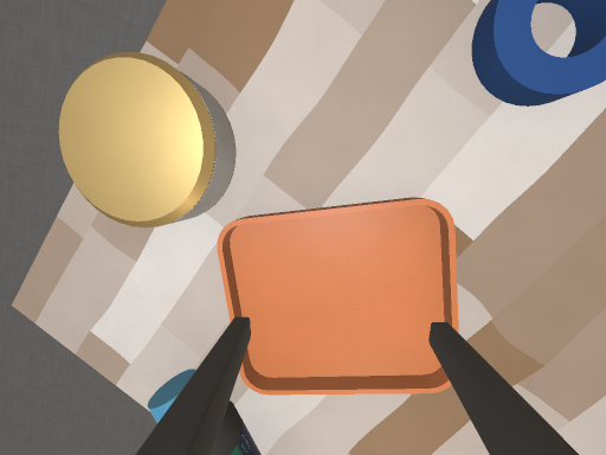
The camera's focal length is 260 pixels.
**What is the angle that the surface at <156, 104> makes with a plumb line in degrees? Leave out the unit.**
90

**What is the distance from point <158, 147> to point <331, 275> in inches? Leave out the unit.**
4.6

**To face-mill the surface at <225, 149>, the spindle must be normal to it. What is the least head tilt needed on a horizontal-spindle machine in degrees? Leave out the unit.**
0

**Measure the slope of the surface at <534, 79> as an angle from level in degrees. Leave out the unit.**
0

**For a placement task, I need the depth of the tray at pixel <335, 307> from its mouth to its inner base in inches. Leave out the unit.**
0.4

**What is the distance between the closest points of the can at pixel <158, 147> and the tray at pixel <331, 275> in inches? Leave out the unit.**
0.6

